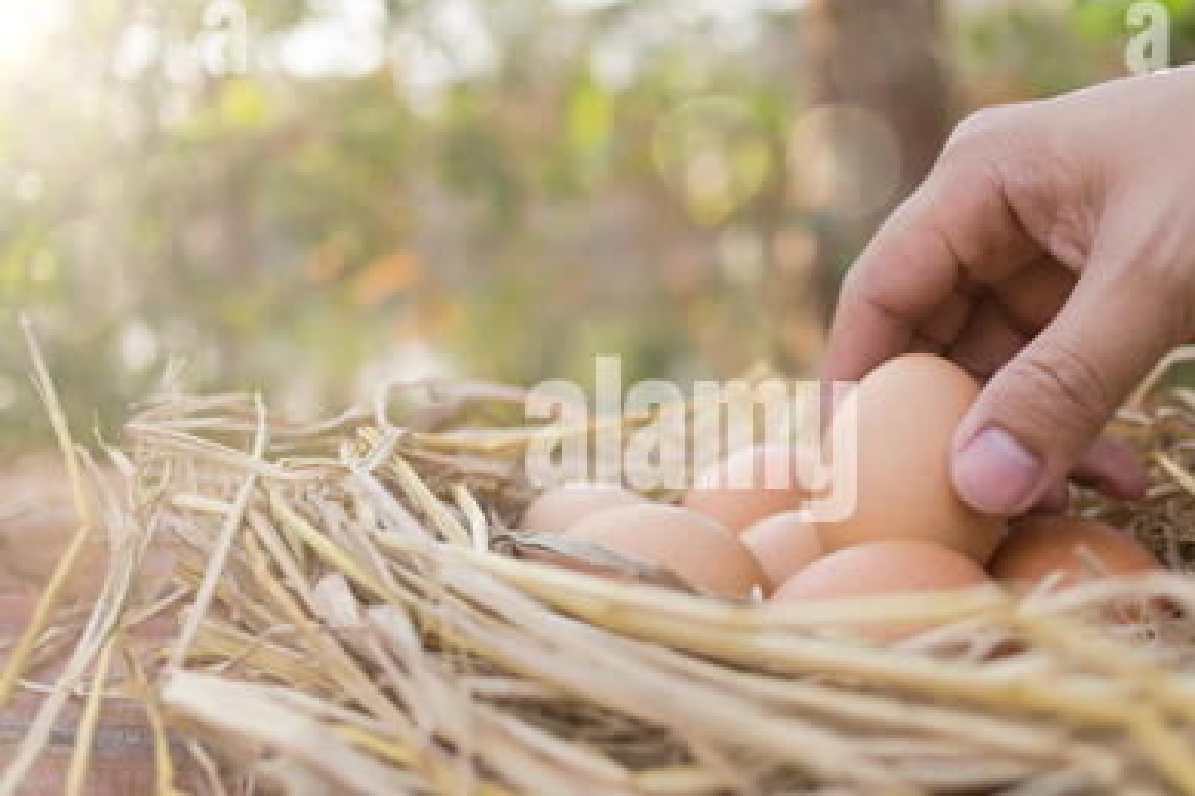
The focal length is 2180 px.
What's the length of the vector from the brown egg at pixel column 883, row 573 to the egg held in fingers at pixel column 901, row 462? Reply in plain English. Answer: It comes to 53 millimetres.
100 millimetres of clearance, enough for the egg held in fingers at pixel column 901, row 462? Write 1 for yes and 0 for no. Answer: 1
Whats the length of the brown egg at pixel column 883, row 573
Reply in plain English. Answer: Around 51 millimetres, longest side.
